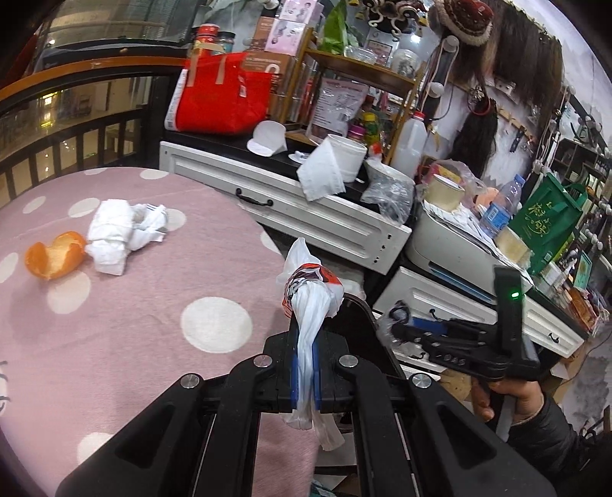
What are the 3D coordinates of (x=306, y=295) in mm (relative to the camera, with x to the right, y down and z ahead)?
(0, 17, 101)

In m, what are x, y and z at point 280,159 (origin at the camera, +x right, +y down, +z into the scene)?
(-0.065, -0.239, 0.544)

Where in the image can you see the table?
[133, 325]

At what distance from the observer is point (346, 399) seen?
0.065 metres

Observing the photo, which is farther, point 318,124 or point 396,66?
point 318,124

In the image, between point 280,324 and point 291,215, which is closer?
point 280,324

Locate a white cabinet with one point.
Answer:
[306,210]

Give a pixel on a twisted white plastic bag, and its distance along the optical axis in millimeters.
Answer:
(306,344), 87 millimeters

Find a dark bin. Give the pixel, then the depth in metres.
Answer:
(367, 329), 0.503 metres

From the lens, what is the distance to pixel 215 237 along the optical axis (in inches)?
12.26

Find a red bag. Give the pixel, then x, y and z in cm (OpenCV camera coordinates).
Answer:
(221,99), at (-23.1, -42.3, 50.2)

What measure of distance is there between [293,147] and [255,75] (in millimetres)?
266

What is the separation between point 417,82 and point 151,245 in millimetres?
690

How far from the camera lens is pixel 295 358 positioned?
8.1 centimetres

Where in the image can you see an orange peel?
[55, 256]

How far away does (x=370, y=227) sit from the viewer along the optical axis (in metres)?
0.538

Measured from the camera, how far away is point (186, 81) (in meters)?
0.489

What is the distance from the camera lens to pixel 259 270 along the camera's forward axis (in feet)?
0.938

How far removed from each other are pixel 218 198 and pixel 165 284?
0.214m

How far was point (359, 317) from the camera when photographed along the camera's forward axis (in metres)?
0.528

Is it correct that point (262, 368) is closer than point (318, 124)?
Yes

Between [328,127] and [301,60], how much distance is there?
0.227m

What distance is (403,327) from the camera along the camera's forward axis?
245 mm
